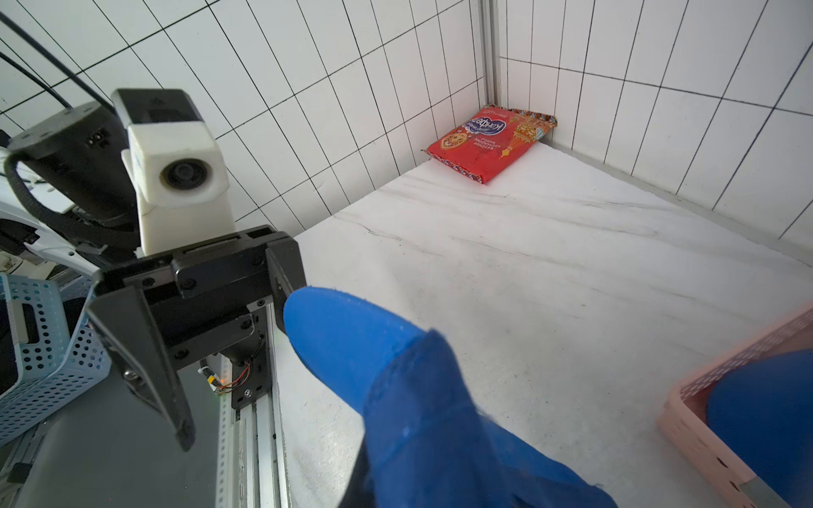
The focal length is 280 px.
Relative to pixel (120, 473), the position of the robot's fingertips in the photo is higher.
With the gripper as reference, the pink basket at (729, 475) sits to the right.
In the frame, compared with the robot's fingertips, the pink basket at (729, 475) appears lower.
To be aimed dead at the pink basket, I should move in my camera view down.
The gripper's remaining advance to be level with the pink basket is 7.4 centimeters.
